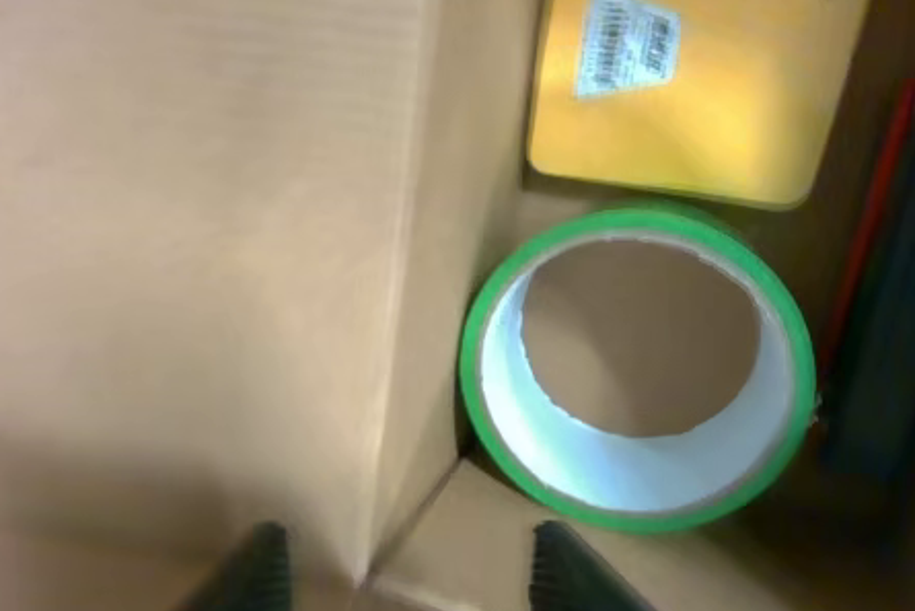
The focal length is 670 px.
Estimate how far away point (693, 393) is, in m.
0.222
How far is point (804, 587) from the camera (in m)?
0.184
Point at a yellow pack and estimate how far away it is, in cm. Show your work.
Pixel: (698, 36)
Edges: (542, 39), (844, 82)
Apparent size = √((844 − 542)² + (82 − 39)²) = 305 px
Physical size ≈ 8.4 cm
Distance = focal length × physical size ÷ apparent size = 670 × 8.4 ÷ 305 = 18.5 cm
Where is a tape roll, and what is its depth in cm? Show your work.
Pixel: (644, 484)
Edges: (485, 448), (789, 296)
Apparent size = √((789 − 485)² + (448 − 296)²) = 340 px
Physical size ≈ 9.1 cm
Distance = focal length × physical size ÷ apparent size = 670 × 9.1 ÷ 340 = 17.9 cm
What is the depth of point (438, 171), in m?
0.153
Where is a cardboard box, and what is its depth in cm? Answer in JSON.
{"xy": [144, 155], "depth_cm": 14.9}
